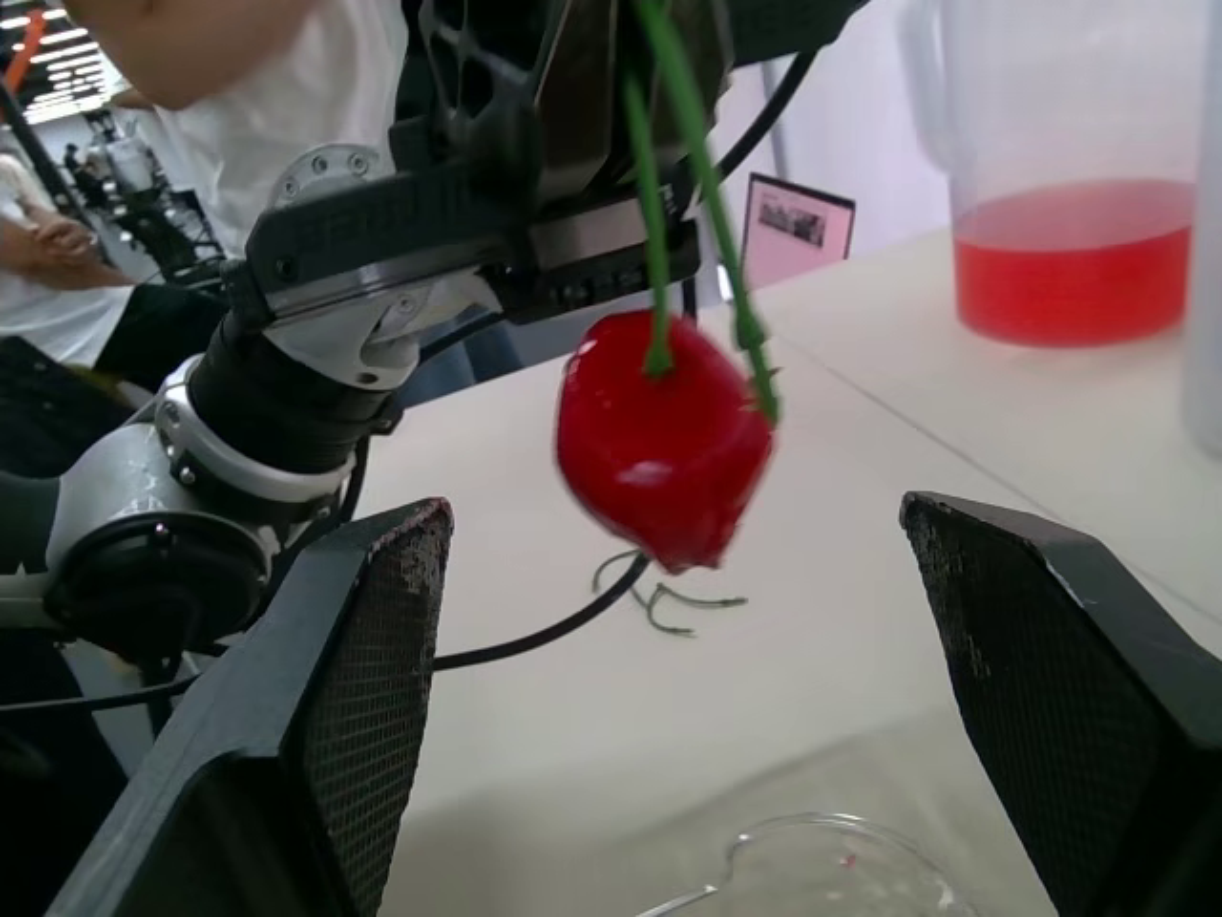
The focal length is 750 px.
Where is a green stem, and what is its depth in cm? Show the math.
Pixel: (659, 362)
Endpoints: (638, 80), (662, 373)
Apparent span = sqrt((662 - 638)**2 + (373 - 80)**2) = 294 px
Real span ~ 3.2 cm
Depth = focal length * real span / apparent span = 750 * 3.2 / 294 = 8.2 cm
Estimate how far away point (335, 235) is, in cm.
11.5
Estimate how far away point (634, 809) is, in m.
0.300
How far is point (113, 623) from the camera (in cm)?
23.8
